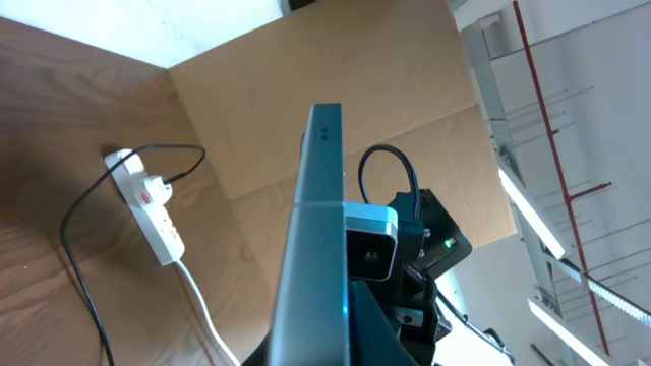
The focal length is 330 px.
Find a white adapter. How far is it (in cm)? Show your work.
Position in the image: (145, 191)
Opposite edges: (128, 158), (181, 254)
Size in the image = sqrt((181 - 128)^2 + (254 - 158)^2) = 110 px
True size: about 18.6 cm
Depth = focal length * true size / size in the image = 330 * 18.6 / 110 = 55.8 cm
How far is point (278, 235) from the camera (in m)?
1.013
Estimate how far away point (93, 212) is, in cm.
46.1
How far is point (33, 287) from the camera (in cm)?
34.5
